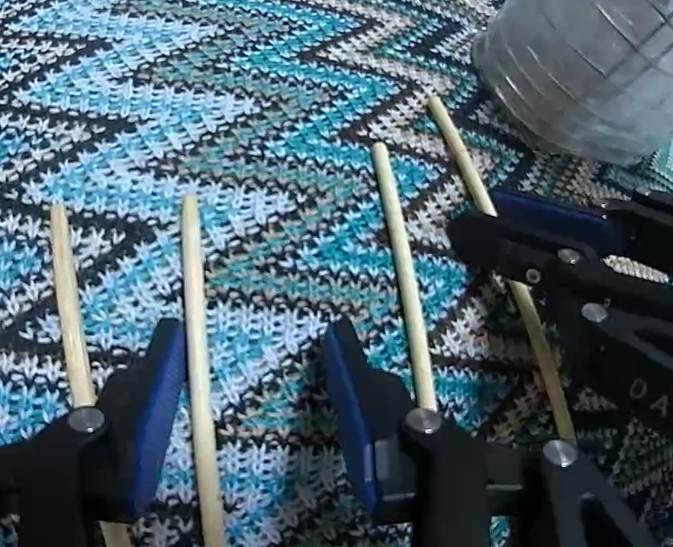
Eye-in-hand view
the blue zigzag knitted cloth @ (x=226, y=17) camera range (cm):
16.3
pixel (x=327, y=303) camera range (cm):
13.9
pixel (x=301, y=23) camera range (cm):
17.7
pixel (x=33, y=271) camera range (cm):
10.8
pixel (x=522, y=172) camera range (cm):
19.5
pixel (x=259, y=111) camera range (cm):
15.4
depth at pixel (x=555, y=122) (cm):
19.0
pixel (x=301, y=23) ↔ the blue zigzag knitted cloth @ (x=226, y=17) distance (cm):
3.3
